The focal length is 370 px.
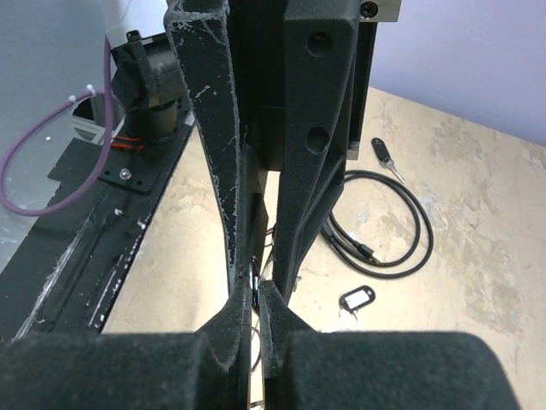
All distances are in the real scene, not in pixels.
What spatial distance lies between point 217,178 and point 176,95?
299mm

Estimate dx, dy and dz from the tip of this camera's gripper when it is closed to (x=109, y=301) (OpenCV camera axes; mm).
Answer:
(-160, 70, 222)

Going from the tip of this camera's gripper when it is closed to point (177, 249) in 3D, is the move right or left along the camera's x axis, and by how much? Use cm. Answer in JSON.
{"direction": "left", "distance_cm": 10.2}

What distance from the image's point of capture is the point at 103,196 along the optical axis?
427 mm

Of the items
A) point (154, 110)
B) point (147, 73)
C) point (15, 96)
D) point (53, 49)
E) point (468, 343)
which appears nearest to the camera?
point (468, 343)

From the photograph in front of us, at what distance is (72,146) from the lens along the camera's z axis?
450 millimetres

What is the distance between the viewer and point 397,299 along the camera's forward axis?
17.86 inches

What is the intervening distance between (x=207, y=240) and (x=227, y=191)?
0.301 metres

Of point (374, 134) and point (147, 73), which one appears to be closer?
point (147, 73)

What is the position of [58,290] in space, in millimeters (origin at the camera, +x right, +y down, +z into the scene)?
(-215, 86, 361)

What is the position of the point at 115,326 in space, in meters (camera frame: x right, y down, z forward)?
(-0.157, 0.121, 0.362)

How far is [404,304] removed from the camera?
0.452m

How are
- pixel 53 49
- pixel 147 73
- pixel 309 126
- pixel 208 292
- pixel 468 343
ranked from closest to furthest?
pixel 468 343
pixel 309 126
pixel 147 73
pixel 208 292
pixel 53 49

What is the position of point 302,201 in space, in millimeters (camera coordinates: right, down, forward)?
(11, -1, 141)

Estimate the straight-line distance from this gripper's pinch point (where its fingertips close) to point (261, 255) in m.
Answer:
0.026

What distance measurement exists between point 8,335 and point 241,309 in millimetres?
337

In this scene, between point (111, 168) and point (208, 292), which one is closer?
point (208, 292)

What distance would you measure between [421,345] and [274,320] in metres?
0.065

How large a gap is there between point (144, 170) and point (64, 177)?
0.298ft

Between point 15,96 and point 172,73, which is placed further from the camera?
point 15,96

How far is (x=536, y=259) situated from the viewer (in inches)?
21.47

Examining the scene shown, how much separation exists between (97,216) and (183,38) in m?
0.347

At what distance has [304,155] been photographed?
0.133 m

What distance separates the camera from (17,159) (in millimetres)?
423

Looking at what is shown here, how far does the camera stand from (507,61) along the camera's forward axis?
0.621 meters

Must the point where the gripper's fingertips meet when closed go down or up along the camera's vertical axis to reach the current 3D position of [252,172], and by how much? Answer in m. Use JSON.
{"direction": "up", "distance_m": 0.041}

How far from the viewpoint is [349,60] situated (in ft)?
0.371
